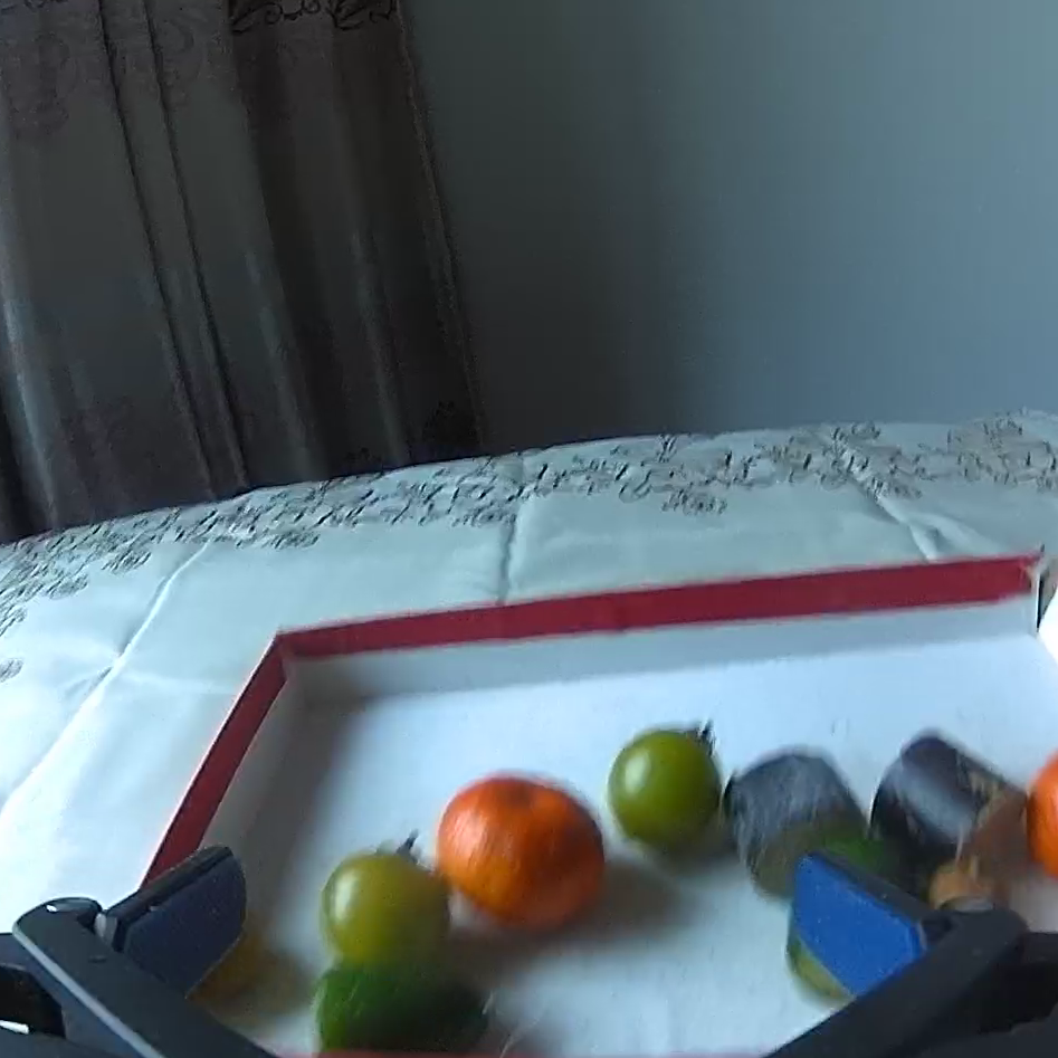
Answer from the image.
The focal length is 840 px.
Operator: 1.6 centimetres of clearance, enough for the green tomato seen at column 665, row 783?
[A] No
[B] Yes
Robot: [A] No
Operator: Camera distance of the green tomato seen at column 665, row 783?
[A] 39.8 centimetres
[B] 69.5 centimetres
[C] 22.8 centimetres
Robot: [C] 22.8 centimetres
